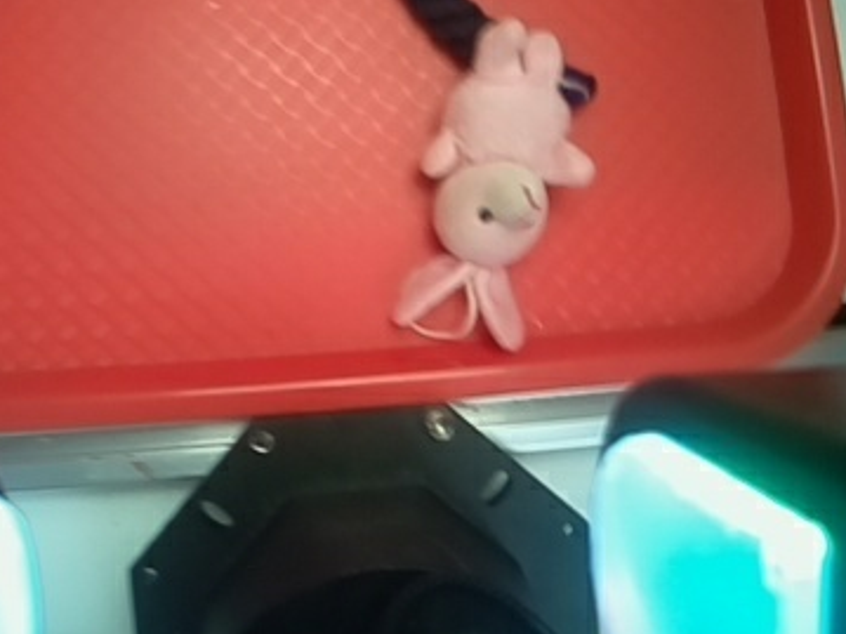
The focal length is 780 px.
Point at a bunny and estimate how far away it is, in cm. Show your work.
Position in the image: (498, 149)
Opposite edges: (422, 158), (548, 210)
Span in pixels = sqrt((548 - 422)**2 + (210 - 158)**2) = 136 px
Real span ~ 4.5 cm
Distance from the camera = focal length * real span / span in pixels = 780 * 4.5 / 136 = 25.8 cm
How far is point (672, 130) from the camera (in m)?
0.289
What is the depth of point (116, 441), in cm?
27.3
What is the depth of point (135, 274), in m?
0.278
